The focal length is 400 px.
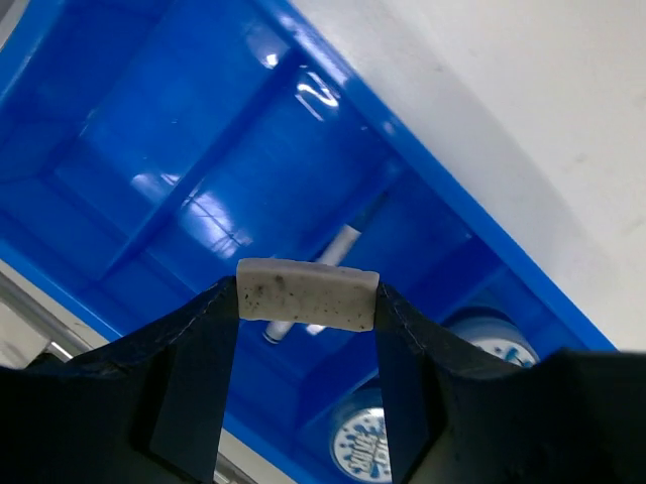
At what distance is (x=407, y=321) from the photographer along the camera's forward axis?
0.102 meters

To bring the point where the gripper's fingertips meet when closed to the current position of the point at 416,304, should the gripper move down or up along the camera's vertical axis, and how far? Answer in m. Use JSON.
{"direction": "down", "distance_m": 0.023}

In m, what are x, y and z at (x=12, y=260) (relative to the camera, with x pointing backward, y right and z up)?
(-0.212, -0.168, -0.008)

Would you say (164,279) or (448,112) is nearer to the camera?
(448,112)

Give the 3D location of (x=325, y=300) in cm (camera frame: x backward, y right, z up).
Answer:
(-14.3, 0.1, -2.0)

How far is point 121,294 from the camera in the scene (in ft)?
0.803

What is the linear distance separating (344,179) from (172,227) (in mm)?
129

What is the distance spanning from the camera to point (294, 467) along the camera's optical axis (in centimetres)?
25.1

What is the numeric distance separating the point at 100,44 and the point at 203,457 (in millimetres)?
217

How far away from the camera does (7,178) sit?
9.29 inches

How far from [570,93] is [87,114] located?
0.311 metres

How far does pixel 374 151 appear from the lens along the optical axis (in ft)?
0.856

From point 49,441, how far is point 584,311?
1.110 ft

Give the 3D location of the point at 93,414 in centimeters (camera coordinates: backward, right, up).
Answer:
(-5.4, -3.2, -2.4)

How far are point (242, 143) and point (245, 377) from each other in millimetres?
160

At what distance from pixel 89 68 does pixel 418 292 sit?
0.247 metres

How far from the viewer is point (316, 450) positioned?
0.887ft

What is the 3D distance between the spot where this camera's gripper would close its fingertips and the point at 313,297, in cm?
0.7

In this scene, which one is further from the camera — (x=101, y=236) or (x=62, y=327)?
(x=62, y=327)

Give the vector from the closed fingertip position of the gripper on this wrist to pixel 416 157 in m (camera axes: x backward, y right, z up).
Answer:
(-0.034, 0.049, 0.057)

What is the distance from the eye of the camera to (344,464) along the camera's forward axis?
25.9 centimetres

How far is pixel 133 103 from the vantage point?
259mm

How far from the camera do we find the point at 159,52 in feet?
0.812

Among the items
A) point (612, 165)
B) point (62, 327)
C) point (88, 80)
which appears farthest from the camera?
point (62, 327)

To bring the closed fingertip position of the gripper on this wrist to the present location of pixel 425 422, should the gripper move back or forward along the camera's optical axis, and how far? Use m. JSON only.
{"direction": "back", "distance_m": 0.076}

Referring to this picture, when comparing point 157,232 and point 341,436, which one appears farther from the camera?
point 157,232

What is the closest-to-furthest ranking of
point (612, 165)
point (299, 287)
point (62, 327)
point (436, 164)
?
1. point (299, 287)
2. point (436, 164)
3. point (612, 165)
4. point (62, 327)
